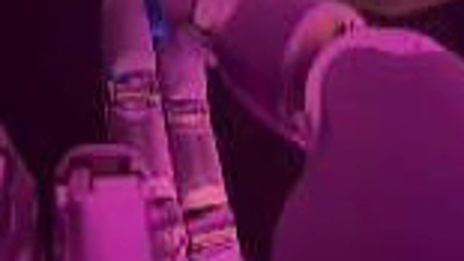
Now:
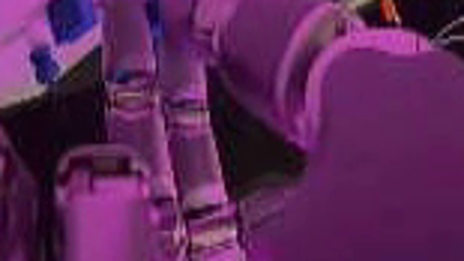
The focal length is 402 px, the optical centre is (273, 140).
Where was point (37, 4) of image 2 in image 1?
out of view
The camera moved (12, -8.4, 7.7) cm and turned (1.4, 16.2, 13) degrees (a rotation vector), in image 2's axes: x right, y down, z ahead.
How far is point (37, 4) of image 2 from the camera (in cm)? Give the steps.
In image 1: out of view, so can't triangulate
Depth by eye ~ 16.6 cm
